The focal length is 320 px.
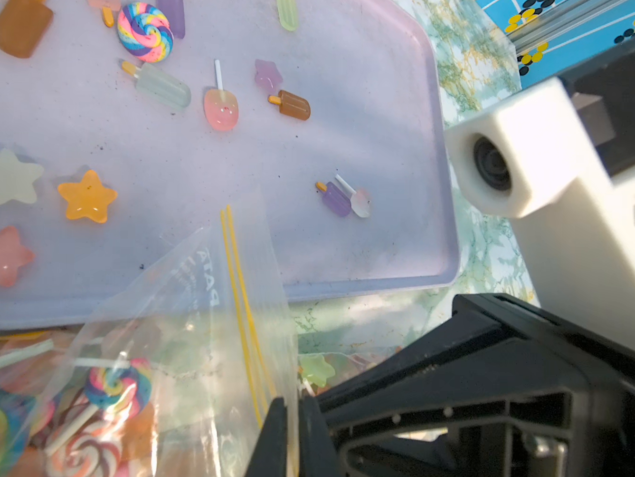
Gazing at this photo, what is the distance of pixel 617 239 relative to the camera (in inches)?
3.65

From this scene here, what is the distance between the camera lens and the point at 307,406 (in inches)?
3.38

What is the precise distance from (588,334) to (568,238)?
1.27 inches

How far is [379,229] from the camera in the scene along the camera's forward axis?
0.282 metres

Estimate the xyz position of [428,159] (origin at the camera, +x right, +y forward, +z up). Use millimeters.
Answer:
(117, 355, 80)

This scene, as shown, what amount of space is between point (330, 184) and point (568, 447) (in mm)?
187

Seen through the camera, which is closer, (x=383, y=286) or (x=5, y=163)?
(x=5, y=163)

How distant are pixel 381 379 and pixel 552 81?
98 millimetres

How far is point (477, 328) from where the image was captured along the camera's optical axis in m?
0.126

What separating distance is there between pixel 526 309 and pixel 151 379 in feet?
0.540

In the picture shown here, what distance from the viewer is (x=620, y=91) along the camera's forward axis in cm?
8.8

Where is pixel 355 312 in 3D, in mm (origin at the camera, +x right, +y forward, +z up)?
(29, 252, -53)

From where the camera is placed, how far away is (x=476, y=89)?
0.492 m

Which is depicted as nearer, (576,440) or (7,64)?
(576,440)

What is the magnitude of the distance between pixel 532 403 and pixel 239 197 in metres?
0.160

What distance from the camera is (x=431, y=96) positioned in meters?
0.378

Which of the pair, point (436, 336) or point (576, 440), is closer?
point (576, 440)

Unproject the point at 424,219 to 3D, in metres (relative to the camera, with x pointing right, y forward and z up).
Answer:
(0.106, 0.332, 0.018)

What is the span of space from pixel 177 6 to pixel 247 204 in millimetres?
116

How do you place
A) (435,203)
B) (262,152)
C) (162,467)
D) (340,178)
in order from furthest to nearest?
(435,203) → (340,178) → (262,152) → (162,467)

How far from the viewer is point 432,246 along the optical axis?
335mm

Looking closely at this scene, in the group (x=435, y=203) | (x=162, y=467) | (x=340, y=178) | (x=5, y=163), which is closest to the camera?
(x=5, y=163)

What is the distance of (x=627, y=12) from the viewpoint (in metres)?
0.588
